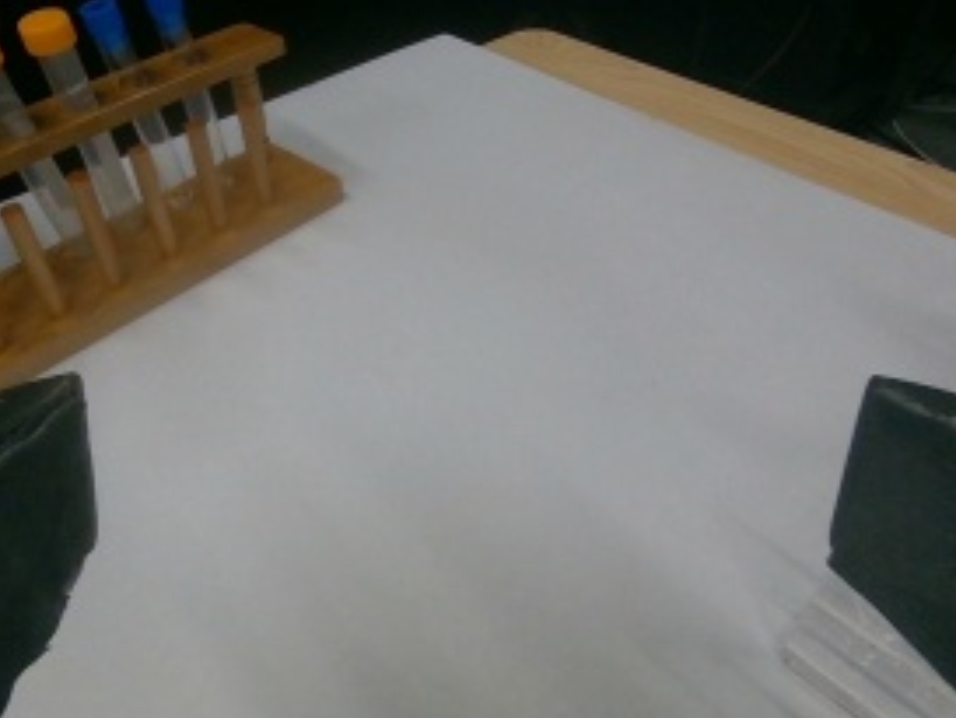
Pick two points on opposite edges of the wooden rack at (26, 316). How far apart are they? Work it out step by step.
True size: about 9.2 cm
Edge pixels: (23, 137), (103, 335)
Apparent size = sqrt((103 - 23)^2 + (335 - 137)^2) = 214 px
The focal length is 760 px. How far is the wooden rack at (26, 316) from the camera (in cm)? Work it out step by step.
Distance = focal length * true size / apparent size = 760 * 9.2 / 214 = 32.7 cm
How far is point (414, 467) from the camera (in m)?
0.289
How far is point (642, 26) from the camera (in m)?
1.463
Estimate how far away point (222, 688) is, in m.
0.233
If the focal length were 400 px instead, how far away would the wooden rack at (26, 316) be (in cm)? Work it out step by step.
Distance = focal length * true size / apparent size = 400 * 9.2 / 214 = 17.2 cm
